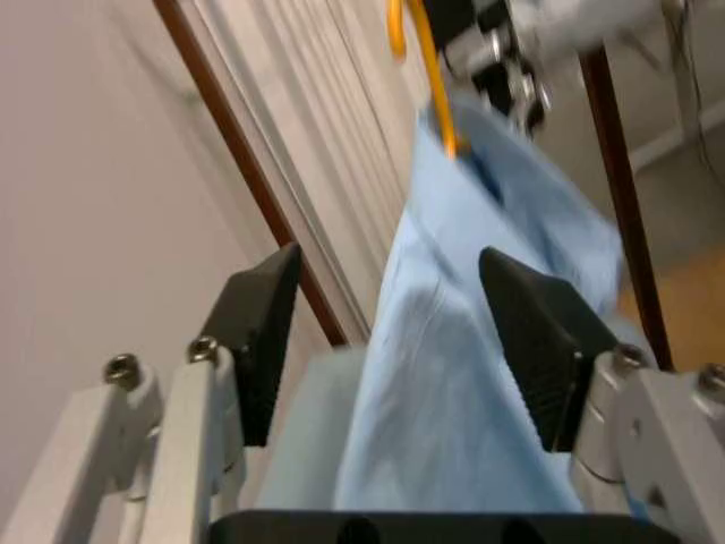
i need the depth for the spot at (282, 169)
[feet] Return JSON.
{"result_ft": 4.0}
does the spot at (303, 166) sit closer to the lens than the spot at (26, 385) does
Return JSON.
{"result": false}
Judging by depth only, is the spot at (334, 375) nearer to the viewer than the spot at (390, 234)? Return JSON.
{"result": true}
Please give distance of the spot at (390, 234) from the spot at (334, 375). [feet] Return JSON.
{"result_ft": 1.8}
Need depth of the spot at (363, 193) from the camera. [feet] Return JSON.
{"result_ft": 4.0}
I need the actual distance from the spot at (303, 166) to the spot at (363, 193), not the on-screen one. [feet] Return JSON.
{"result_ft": 0.7}
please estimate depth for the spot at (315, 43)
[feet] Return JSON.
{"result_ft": 3.7}
